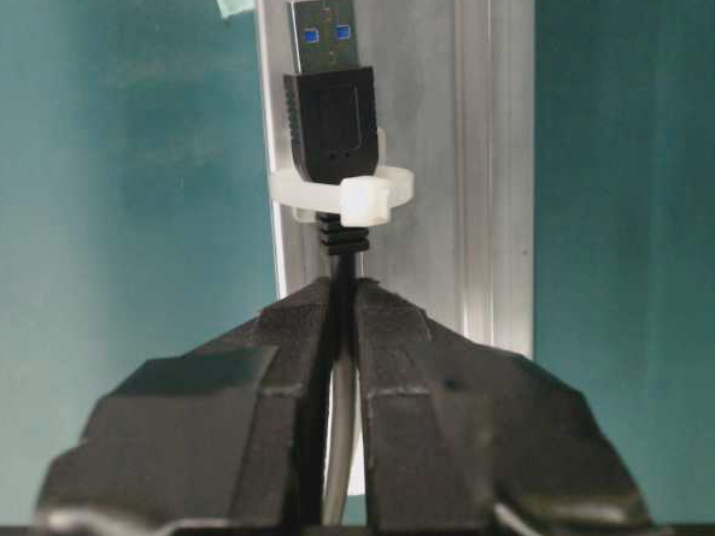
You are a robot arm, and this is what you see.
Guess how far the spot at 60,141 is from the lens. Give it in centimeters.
18.7 centimeters from the camera.
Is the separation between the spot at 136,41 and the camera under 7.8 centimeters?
no
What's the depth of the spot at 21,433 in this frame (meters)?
The spot at 21,433 sits about 0.202 meters away.
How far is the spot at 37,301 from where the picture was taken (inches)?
About 7.7 inches from the camera.
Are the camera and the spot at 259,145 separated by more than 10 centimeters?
yes
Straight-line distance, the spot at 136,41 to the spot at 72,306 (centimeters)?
~6.7 centimeters
